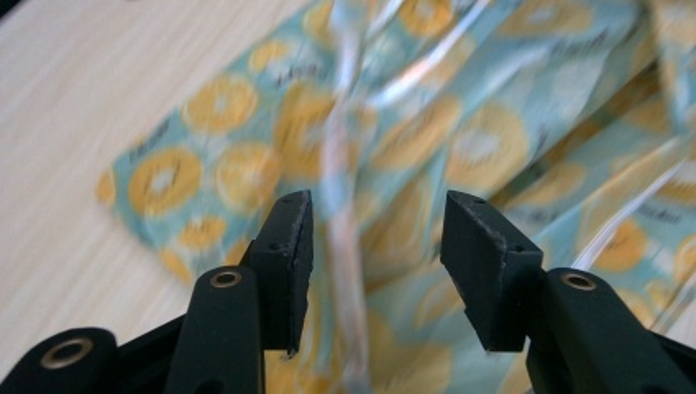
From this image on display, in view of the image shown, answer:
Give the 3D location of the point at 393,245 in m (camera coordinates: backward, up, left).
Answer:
(-0.203, -0.027, -0.026)

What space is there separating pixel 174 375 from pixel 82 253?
0.233 metres

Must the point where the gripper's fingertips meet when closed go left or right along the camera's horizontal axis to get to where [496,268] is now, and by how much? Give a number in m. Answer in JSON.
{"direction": "right", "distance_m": 0.021}

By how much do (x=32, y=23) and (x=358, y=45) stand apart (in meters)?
0.295

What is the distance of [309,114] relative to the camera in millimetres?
240

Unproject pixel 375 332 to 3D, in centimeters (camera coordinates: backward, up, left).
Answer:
(-19.1, -7.3, -1.4)

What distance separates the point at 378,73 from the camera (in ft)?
0.828

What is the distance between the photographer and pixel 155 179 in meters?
0.218

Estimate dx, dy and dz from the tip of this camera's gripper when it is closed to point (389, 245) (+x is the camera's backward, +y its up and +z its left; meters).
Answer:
(-0.090, -0.020, -0.014)

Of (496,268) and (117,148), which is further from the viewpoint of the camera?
(117,148)

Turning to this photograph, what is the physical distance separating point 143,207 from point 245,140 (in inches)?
2.87

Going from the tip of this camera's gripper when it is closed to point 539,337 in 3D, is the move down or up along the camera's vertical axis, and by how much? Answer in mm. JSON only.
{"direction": "down", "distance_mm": 20}

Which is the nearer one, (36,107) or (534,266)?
(534,266)

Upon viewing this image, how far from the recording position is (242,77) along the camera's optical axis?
0.250m

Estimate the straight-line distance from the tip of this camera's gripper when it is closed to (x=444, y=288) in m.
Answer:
0.097

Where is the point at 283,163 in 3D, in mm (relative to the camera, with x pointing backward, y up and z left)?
(-227, 22, 41)

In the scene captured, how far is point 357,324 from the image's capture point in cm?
19.0

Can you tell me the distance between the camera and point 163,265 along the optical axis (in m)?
0.220

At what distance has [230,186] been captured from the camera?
0.224 meters

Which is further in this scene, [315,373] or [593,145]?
[593,145]

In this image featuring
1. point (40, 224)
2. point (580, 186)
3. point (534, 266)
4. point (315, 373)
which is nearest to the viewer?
point (534, 266)

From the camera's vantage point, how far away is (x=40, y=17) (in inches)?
12.43

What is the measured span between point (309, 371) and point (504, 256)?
150 mm

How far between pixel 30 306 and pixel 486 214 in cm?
27.1

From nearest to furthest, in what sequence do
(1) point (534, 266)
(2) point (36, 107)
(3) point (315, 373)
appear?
(1) point (534, 266)
(3) point (315, 373)
(2) point (36, 107)

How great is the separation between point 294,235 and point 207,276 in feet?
0.066

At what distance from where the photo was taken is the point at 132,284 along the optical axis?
0.712 ft
